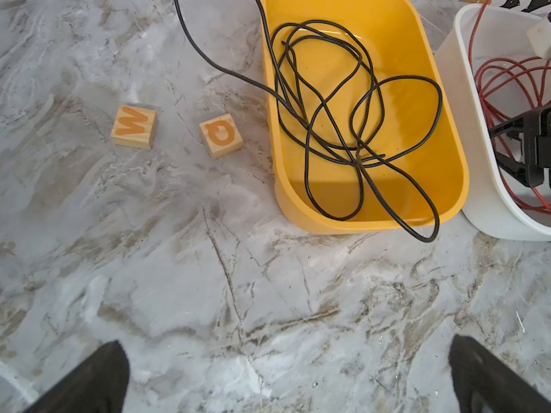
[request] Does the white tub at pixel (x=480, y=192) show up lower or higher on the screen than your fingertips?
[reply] Higher
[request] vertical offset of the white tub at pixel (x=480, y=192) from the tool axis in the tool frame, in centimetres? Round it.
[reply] 6 cm down
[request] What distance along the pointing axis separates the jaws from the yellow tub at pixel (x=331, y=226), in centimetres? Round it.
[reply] About 13 cm
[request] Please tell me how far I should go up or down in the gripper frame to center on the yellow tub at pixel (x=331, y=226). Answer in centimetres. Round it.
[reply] 4 cm down
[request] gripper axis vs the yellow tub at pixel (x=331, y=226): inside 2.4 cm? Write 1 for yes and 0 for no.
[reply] 0
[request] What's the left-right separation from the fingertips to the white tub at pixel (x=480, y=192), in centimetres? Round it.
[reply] 17 cm right
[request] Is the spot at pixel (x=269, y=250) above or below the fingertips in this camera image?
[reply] Above
